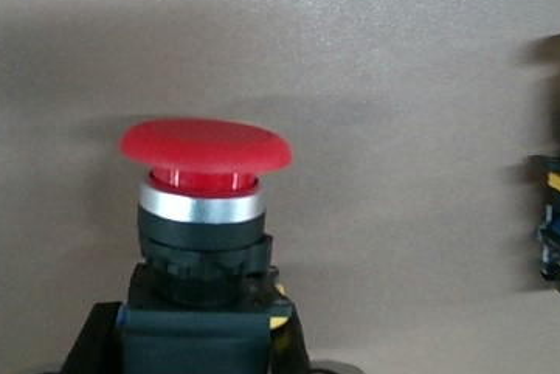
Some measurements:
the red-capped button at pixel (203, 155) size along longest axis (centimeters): 3.7
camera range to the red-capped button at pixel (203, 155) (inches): 4.9
